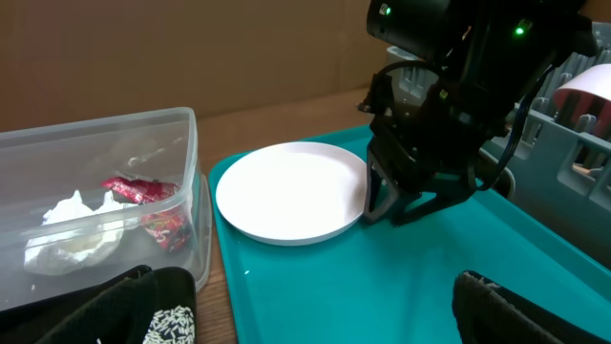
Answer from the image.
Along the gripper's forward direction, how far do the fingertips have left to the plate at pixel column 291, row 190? 10.4 in.
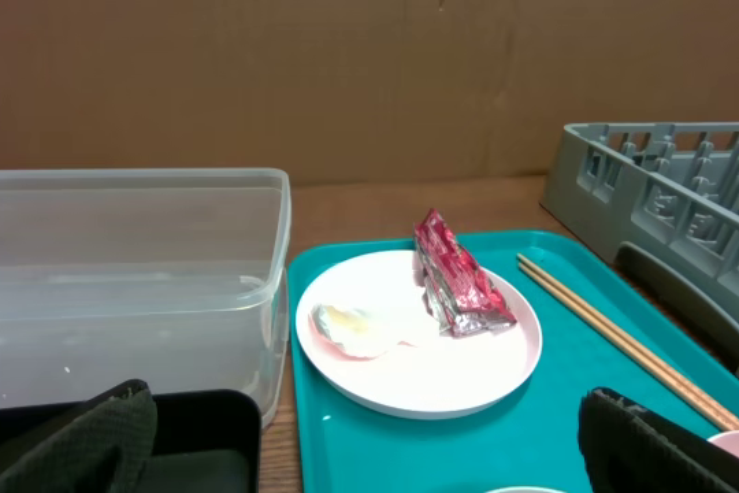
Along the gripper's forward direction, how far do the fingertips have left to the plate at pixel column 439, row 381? 6.6 in.
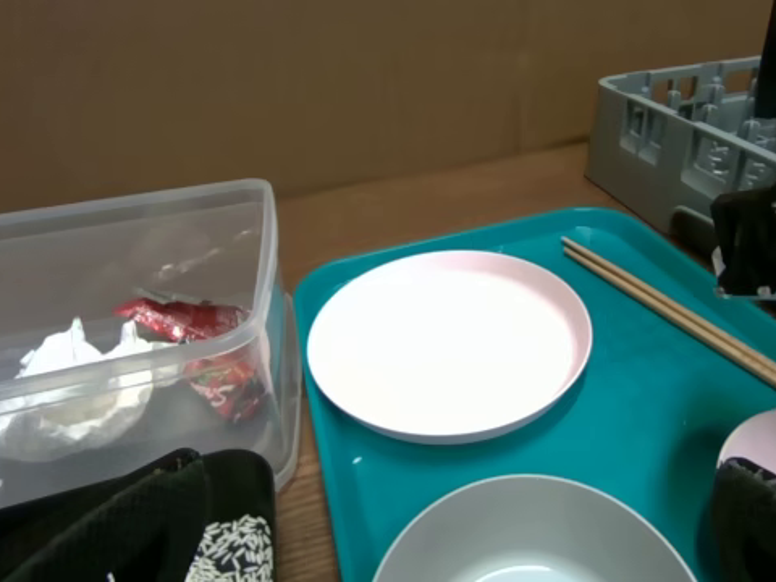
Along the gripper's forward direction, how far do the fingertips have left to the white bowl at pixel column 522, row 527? 3.6 in.
